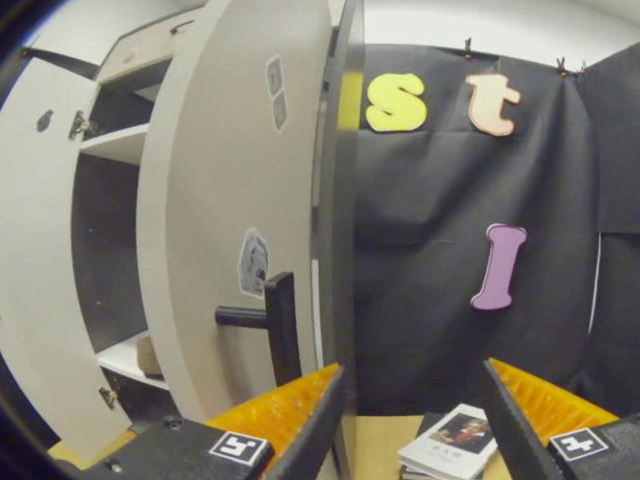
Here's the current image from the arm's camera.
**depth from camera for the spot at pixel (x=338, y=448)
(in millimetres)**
approximately 372 mm

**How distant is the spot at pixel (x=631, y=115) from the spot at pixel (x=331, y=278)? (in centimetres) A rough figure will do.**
approximately 98 cm

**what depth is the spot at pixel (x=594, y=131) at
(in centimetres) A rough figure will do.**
approximately 64 cm

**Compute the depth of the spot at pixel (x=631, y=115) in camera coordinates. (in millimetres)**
approximately 453 mm

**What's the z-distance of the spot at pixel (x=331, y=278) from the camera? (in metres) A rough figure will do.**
approximately 0.35 m

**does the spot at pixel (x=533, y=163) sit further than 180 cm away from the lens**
no

